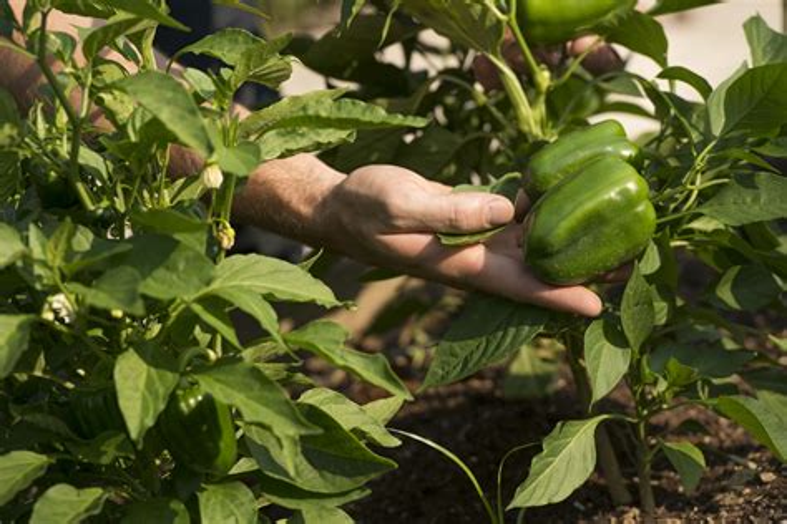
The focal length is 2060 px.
> distance the green leaf at column 327, row 116 and the green bell pepper at column 588, row 223
Measure in millimeters.
223
> Taking depth into account, what's the distance between the point at column 701, row 136 and the point at column 130, row 375? Measure in millimeters.
453
> Tell me the distance from the viewpoint to the point at column 130, row 375. Measure in millimeters.
1047
